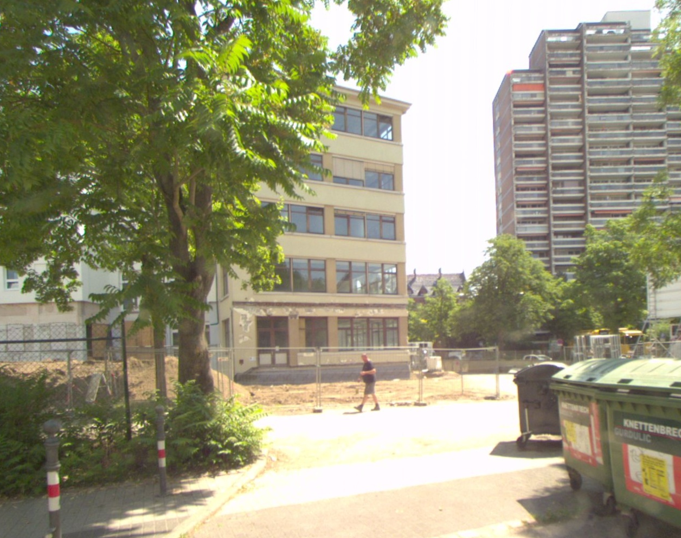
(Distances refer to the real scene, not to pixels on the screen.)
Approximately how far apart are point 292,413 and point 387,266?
26084mm

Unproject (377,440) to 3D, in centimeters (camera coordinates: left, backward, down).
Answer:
(-80, -978, 354)

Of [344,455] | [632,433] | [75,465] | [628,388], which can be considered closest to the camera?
[632,433]

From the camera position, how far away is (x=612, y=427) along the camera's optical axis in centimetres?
357

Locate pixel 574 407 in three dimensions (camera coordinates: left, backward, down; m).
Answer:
(-2.32, -4.49, 1.33)

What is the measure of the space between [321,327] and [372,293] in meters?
9.48

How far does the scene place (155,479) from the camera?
642cm

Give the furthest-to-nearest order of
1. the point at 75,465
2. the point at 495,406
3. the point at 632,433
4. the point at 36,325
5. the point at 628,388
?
the point at 36,325, the point at 495,406, the point at 75,465, the point at 628,388, the point at 632,433

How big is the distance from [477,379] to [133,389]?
20234 mm

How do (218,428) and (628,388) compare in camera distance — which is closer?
(628,388)

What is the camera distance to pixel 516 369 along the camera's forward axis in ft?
124

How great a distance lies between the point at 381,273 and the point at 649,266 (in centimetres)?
2782

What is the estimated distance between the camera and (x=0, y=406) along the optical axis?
640 cm

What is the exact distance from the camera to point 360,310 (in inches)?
1447

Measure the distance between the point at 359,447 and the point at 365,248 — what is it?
29.0 m

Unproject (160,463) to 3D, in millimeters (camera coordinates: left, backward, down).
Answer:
(1999, -5464, 2192)

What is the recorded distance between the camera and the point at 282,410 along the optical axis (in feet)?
48.7

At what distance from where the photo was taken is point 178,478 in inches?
248

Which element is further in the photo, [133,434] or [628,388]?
[133,434]

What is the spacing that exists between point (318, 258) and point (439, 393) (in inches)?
686

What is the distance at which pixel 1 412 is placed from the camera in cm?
614

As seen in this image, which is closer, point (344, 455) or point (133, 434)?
point (133, 434)

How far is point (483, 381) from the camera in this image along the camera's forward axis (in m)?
28.4
